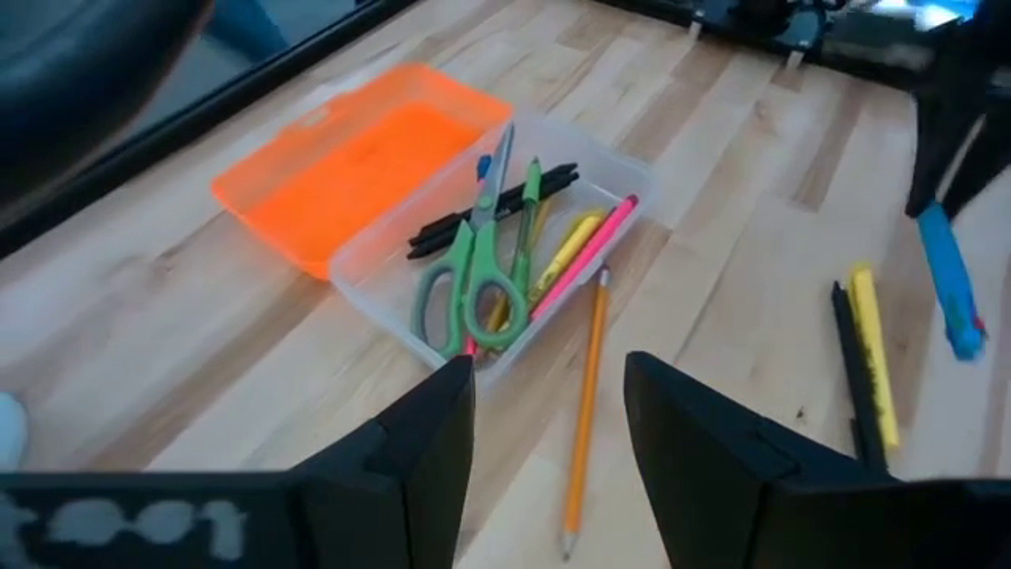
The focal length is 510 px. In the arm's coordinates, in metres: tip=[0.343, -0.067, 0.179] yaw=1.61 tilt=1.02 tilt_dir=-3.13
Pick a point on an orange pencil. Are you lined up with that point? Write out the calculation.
Orange pencil: at (580, 449)
Going straight down, the gripper lands at: (513, 558)
Gap right in the picture: about 0.038 m
Gap up in the picture: about 0.055 m
Picture right, in the arm's axes = (cos(yaw), sin(yaw)) = (cos(1.61), sin(1.61)) = (-0.039, 0.999)
Picture up, in the arm's axes = (-sin(yaw), cos(yaw)) = (-0.999, -0.039)
Move = gap right * picture right + gap up * picture up = 0.038 * (-0.039, 0.999) + 0.055 * (-0.999, -0.039) = (-0.056, 0.036) m
New position = tip + move = (0.343, -0.067) + (-0.056, 0.036) = (0.287, -0.031) m
Length of the move = sqrt((-0.056)^2 + 0.036^2) = 0.067 m
Lined up (within 0.02 m)? 0.067 >= 0.02, so no
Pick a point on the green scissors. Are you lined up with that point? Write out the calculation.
Green scissors: at (468, 263)
Going straight down, the gripper lands at: (513, 558)
Gap right in the picture: about -0.029 m
Gap up in the picture: about 0.169 m
Picture right, in the arm's axes = (cos(yaw), sin(yaw)) = (cos(1.61), sin(1.61)) = (-0.039, 0.999)
Picture up, in the arm's axes = (-sin(yaw), cos(yaw)) = (-0.999, -0.039)
Move = gap right * picture right + gap up * picture up = -0.029 * (-0.039, 0.999) + 0.169 * (-0.999, -0.039) = (-0.168, -0.036) m
New position = tip + move = (0.343, -0.067) + (-0.168, -0.036) = (0.175, -0.103) m
Length of the move = sqrt((-0.168)^2 + (-0.036)^2) = 0.172 m
Lined up (within 0.02 m)? 0.172 >= 0.02, so no
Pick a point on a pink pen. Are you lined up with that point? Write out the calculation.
Pink pen: at (608, 228)
Going straight down, the gripper lands at: (513, 558)
Gap right in the picture: about 0.068 m
Gap up in the picture: about 0.206 m
Picture right, in the arm's axes = (cos(yaw), sin(yaw)) = (cos(1.61), sin(1.61)) = (-0.039, 0.999)
Picture up, in the arm's axes = (-sin(yaw), cos(yaw)) = (-0.999, -0.039)
Move = gap right * picture right + gap up * picture up = 0.068 * (-0.039, 0.999) + 0.206 * (-0.999, -0.039) = (-0.208, 0.060) m
New position = tip + move = (0.343, -0.067) + (-0.208, 0.060) = (0.135, -0.007) m
Length of the move = sqrt((-0.208)^2 + 0.060^2) = 0.216 m
Lined up (within 0.02 m)? 0.216 >= 0.02, so no
